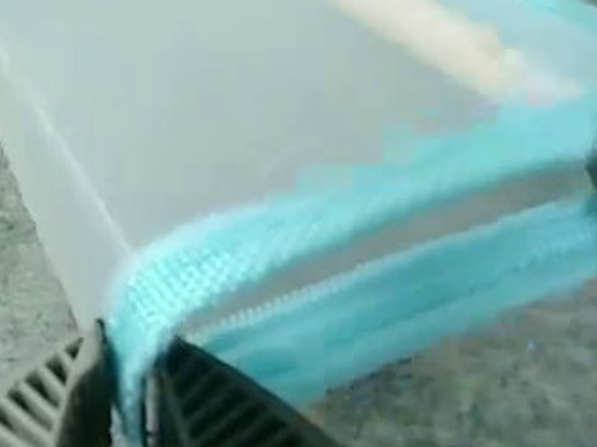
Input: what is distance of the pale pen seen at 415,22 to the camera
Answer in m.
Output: 0.226 metres
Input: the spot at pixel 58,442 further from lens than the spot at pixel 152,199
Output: no
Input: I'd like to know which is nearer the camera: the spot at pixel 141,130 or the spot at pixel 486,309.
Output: the spot at pixel 486,309
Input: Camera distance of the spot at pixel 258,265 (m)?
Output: 0.129 metres
